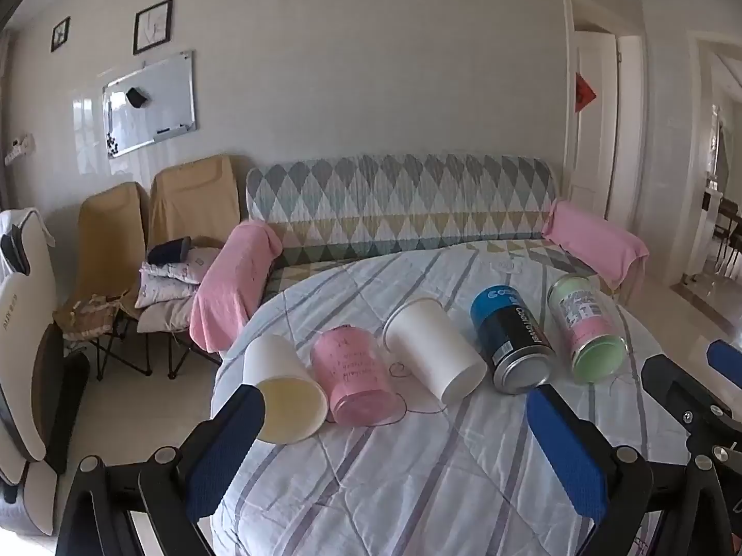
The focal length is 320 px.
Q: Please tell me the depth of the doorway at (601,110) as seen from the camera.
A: Its depth is about 186.7 centimeters.
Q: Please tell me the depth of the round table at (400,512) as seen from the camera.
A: Its depth is about 18.3 centimeters.
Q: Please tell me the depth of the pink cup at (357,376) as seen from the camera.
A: Its depth is about 23.7 centimeters.
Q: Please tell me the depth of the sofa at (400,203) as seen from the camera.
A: Its depth is about 135.5 centimeters.
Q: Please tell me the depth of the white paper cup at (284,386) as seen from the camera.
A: Its depth is about 22.3 centimeters.
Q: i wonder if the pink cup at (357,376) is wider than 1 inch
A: Yes.
